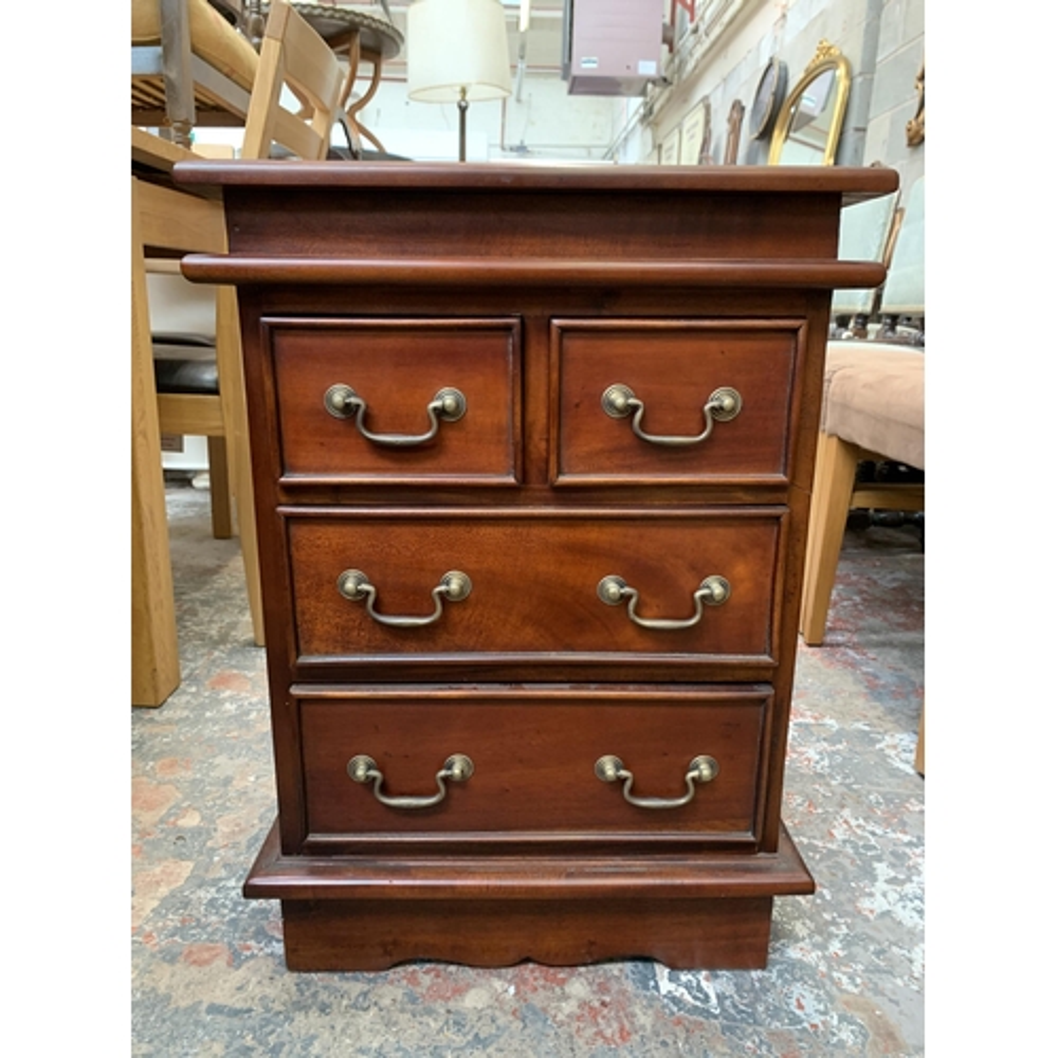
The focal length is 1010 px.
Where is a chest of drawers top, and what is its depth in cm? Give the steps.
Location: (536, 225)
Opposite edges: (174, 174), (885, 193)
Size in the image = √((885 - 174)² + (193 - 174)²) = 711 px
Actual size ≈ 50.8 cm
Depth = focal length × actual size / size in the image = 1010 × 50.8 / 711 = 72.2 cm
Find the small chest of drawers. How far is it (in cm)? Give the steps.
Location: (532, 544)
Opposite edges: (525, 957), (538, 170)
Size in the image = √((538 - 525)² + (957 - 170)²) = 787 px
Actual size ≈ 60.7 cm
Depth = focal length × actual size / size in the image = 1010 × 60.7 / 787 = 77.9 cm
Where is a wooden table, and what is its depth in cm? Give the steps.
Location: (149, 487)
Opposite edges: (157, 703), (170, 144)
Size in the image = √((170 - 157)² + (703 - 144)²) = 559 px
Actual size ≈ 67.3 cm
Depth = focal length × actual size / size in the image = 1010 × 67.3 / 559 = 121.6 cm
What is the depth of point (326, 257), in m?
0.73
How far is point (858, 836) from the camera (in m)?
1.02
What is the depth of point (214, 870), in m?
0.96
